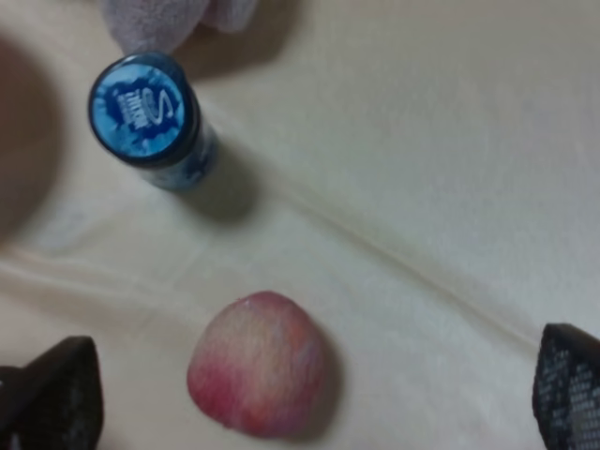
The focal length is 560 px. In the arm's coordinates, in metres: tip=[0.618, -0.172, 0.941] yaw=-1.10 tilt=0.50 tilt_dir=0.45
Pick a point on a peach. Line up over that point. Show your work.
Peach: pixel (258, 364)
Spot straight below the gripper: (304, 324)
Gap right in the picture ≈ -0.022 m
Gap up in the picture ≈ -0.017 m
Picture right, in the arm's axes = (cos(yaw), sin(yaw)) = (cos(-1.10), sin(-1.10)) = (0.454, -0.891)
Picture up, in the arm's axes = (-sin(yaw), cos(yaw)) = (0.891, 0.454)
Move = gap right * picture right + gap up * picture up = -0.022 * (0.454, -0.891) + (-0.017) * (0.891, 0.454) = (-0.025, 0.012) m
New position = tip + move = (0.618, -0.172) + (-0.025, 0.012) = (0.593, -0.160) m
Length of the move = sqrt((-0.025)^2 + 0.012^2) = 0.028 m
Lined up already (within 0.02 m)? 0.028 >= 0.02, so no
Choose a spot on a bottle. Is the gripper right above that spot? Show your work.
Bottle: pixel (146, 113)
Spot straight below the gripper: (304, 324)
Gap right in the picture ≈ -0.070 m
Gap up in the picture ≈ 0.096 m
Picture right, in the arm's axes = (cos(yaw), sin(yaw)) = (cos(-1.10), sin(-1.10)) = (0.454, -0.891)
Picture up, in the arm's axes = (-sin(yaw), cos(yaw)) = (0.891, 0.454)
Move = gap right * picture right + gap up * picture up = -0.070 * (0.454, -0.891) + 0.096 * (0.891, 0.454) = (0.054, 0.106) m
New position = tip + move = (0.618, -0.172) + (0.054, 0.106) = (0.672, -0.066) m
Length of the move = sqrt(0.054^2 + 0.106^2) = 0.119 m
Lined up (within 0.02 m)? 0.119 >= 0.02, so no
